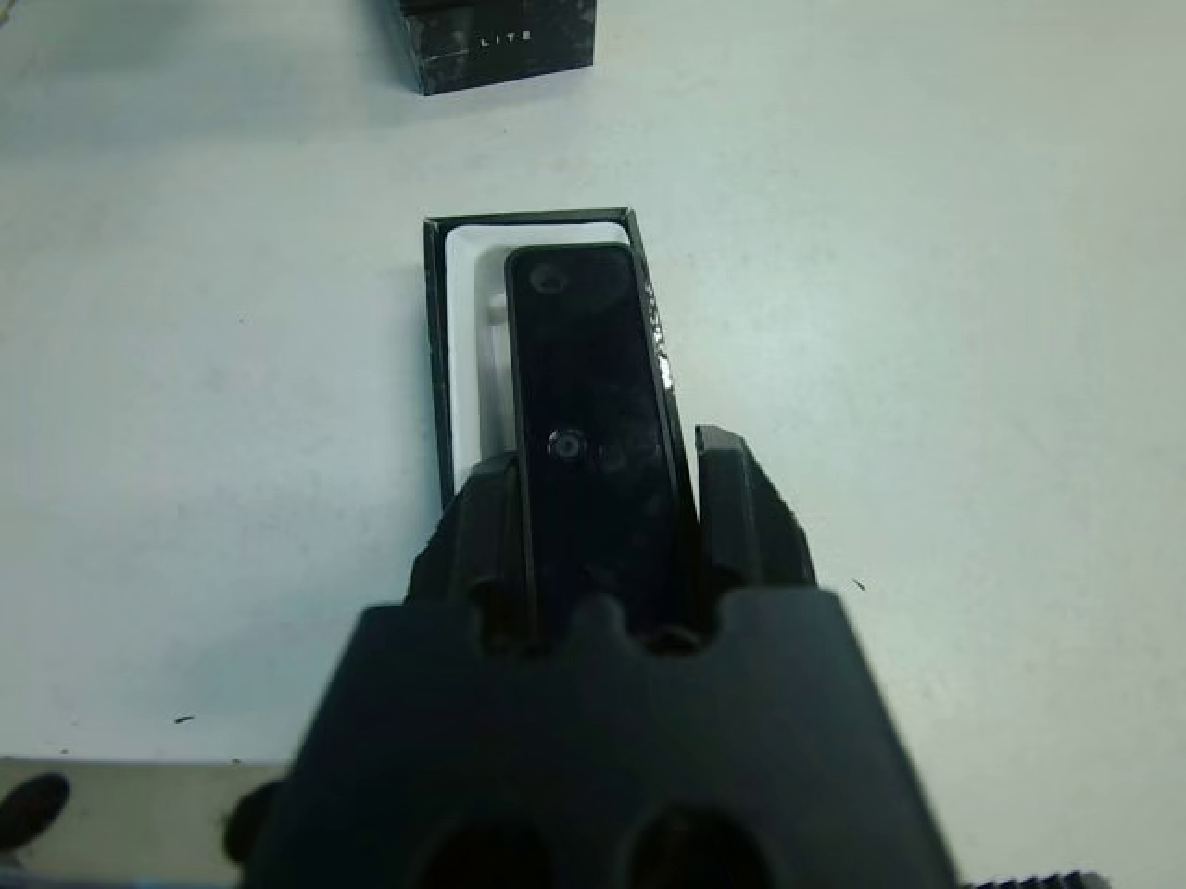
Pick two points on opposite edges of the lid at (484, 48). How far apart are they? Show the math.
Real size ≈ 6.1 cm
Endpoints: (391, 48), (593, 48)
Size in pixels = 593 − 391 = 202 px
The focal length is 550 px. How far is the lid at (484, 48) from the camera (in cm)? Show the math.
Distance = focal length × real size / size in pixels = 550 × 6.1 / 202 = 16.6 cm
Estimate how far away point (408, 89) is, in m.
0.159
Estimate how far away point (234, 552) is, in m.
0.121
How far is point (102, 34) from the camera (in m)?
0.157
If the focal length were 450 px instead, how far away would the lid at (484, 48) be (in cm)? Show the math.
Distance = focal length × real size / size in pixels = 450 × 6.1 / 202 = 13.6 cm
